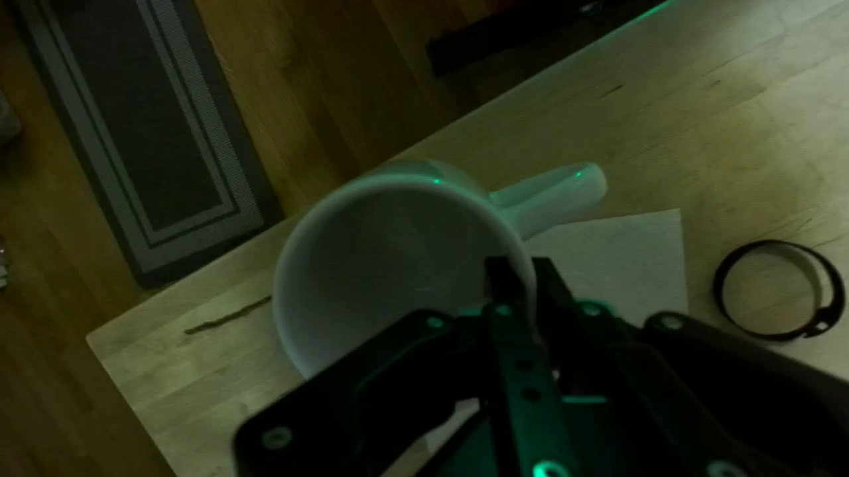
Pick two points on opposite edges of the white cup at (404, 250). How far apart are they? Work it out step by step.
Physical size ≈ 12.5 cm
Edges: (273, 295), (605, 184)
Apparent size = √((605 - 273)² + (295 - 184)²) = 350 px
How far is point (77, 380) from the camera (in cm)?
150.6
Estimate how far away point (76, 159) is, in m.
1.343
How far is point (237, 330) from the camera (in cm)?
34.6
